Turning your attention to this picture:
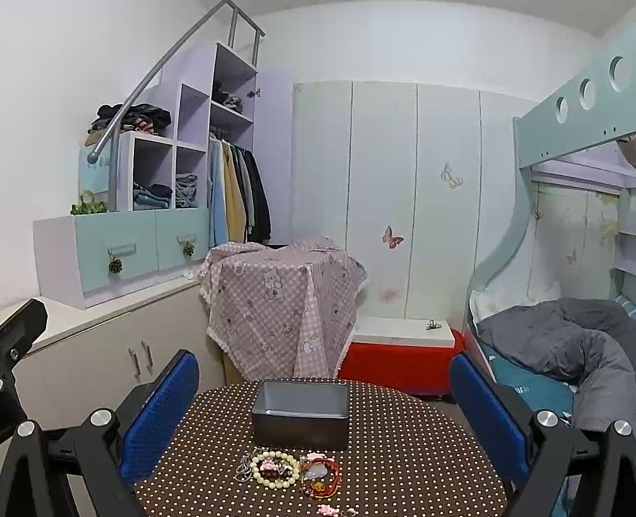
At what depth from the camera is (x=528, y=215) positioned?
153.9cm

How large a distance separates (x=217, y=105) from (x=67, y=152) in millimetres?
781

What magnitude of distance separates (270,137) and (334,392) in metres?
1.675

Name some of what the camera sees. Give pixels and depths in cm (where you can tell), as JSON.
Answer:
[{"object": "grey quilt", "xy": [627, 355]}, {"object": "open dark grey box", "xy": [301, 414], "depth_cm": 40.3}, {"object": "red-and-white box", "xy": [400, 355], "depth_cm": 152.6}, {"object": "cream bead bracelet", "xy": [274, 467]}, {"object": "silver chain", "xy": [243, 469]}, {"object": "amber-red bracelet", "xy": [320, 477]}]

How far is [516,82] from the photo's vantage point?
1.446 metres

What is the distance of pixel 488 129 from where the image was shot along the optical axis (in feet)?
5.076

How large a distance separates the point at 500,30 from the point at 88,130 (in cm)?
242.4

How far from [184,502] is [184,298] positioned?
3.069 feet

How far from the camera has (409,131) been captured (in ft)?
5.513

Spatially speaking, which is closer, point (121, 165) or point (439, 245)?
point (121, 165)

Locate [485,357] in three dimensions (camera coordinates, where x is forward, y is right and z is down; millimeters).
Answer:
(1252, 776, 456)

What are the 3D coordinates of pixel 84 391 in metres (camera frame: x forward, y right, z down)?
(0.641, -0.664, 0.372)

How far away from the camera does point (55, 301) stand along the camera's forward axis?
0.827m

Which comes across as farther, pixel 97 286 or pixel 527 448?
pixel 97 286

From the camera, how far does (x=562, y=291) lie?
1519 millimetres

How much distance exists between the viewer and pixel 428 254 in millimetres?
1762

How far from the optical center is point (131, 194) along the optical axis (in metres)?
0.961
